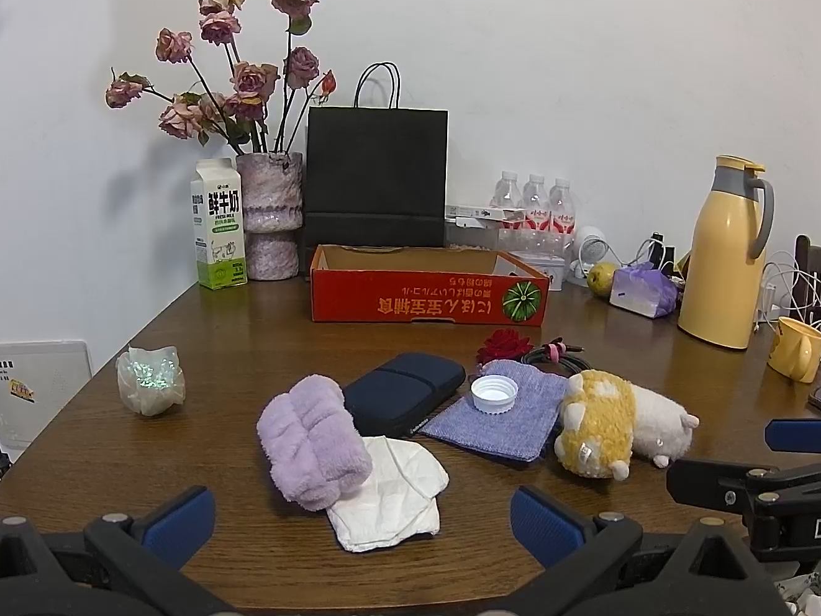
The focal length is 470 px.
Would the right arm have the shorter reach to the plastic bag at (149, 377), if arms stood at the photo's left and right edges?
no
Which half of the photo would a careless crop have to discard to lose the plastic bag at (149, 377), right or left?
left
